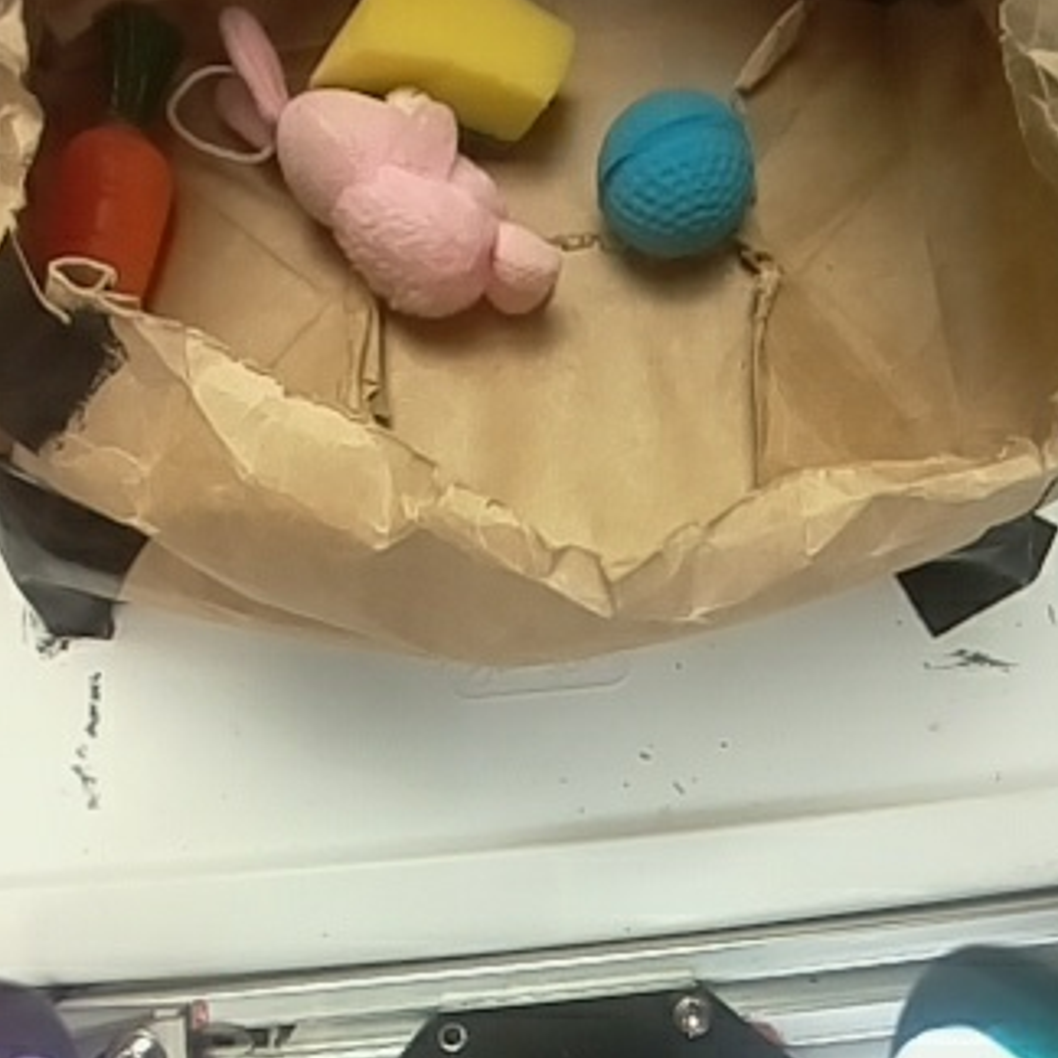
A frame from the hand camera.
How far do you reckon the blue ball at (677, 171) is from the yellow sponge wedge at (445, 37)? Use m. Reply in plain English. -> My estimate is 0.066 m.
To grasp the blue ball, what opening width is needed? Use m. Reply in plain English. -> Roughly 0.038 m.
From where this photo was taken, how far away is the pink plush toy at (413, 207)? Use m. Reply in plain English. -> I'd estimate 0.254 m.
